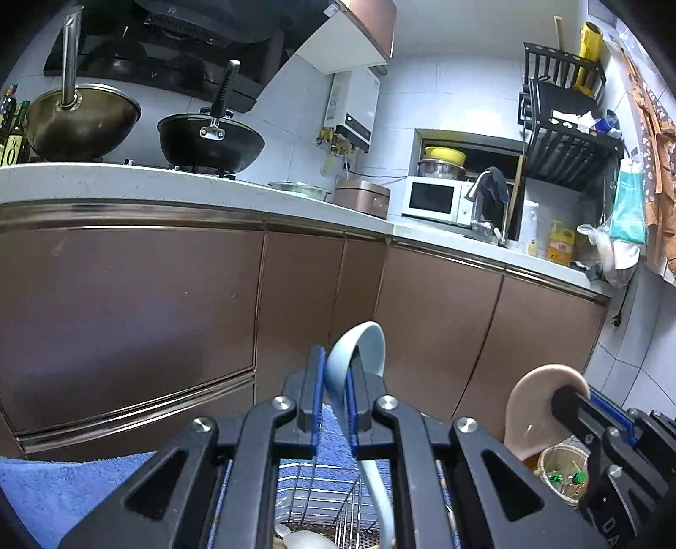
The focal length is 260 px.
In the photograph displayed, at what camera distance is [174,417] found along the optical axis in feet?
1.215

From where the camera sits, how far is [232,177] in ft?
2.238

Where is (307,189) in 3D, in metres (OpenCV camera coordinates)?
(-0.108, -0.369, 0.965)

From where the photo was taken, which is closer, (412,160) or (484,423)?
(484,423)

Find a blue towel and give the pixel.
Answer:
(64, 486)

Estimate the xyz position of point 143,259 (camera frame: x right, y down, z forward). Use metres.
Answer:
(-0.271, -0.035, 0.292)

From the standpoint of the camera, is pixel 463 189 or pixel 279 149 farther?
pixel 463 189

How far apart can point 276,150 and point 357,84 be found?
0.665 m

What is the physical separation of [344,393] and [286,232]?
457 mm

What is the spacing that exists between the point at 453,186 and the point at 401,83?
87.8 centimetres

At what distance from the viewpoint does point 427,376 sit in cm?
91.9

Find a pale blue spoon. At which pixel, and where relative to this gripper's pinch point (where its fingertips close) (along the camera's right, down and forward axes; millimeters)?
[340,357], offset (3, -3, -21)

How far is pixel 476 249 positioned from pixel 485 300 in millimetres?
176

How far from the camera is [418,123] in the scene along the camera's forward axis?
1342 millimetres

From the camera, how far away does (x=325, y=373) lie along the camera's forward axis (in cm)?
11.3

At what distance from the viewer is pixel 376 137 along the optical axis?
1498 millimetres

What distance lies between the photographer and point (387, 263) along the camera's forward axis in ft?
3.222

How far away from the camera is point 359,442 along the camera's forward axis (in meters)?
0.065

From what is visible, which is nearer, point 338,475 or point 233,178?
point 338,475
